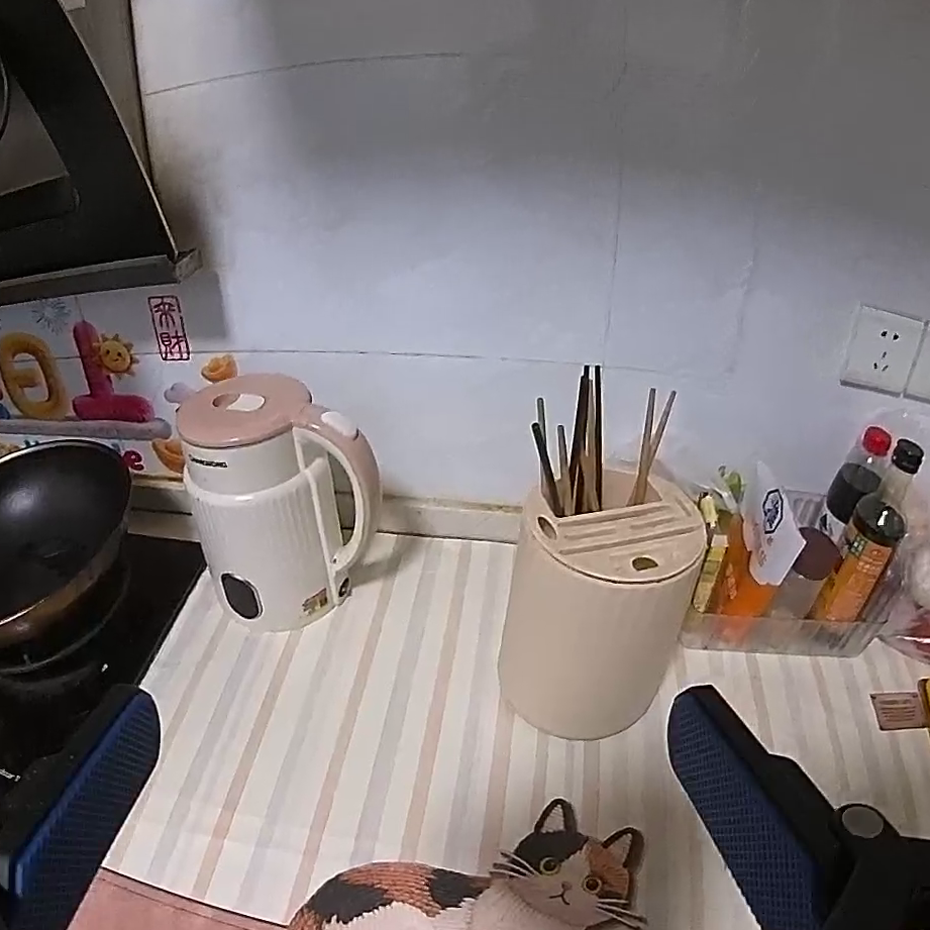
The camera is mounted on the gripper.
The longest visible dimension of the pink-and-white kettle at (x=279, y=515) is 24.5 cm.
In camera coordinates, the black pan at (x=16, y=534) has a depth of 60.5 cm.
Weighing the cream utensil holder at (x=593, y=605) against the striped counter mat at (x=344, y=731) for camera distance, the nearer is the cream utensil holder.
